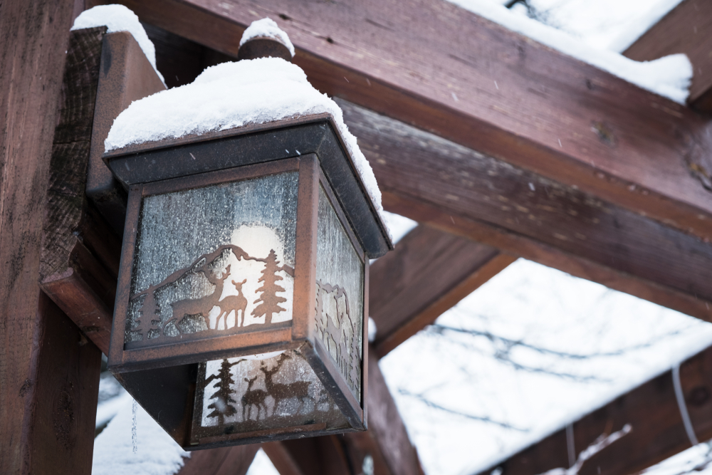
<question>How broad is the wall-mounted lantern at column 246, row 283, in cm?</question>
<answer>18.4</answer>
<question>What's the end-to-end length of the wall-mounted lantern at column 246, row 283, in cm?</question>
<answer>30.4</answer>
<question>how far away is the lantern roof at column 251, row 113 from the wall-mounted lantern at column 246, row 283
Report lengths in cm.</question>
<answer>13.5</answer>
